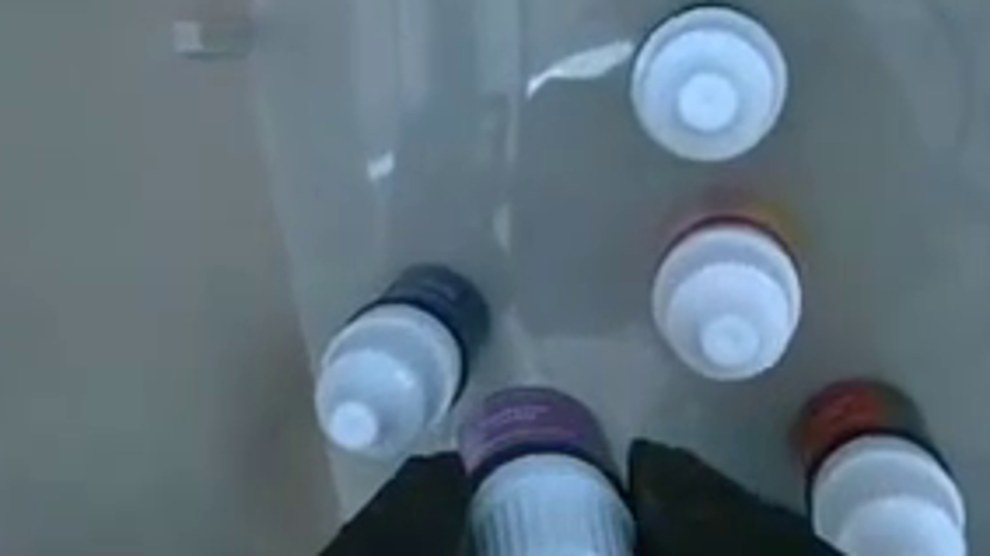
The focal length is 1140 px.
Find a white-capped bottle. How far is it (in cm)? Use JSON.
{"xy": [708, 64], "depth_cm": 12.9}
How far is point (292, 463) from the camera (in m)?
0.174
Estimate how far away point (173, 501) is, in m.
0.139
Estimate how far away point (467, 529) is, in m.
0.088
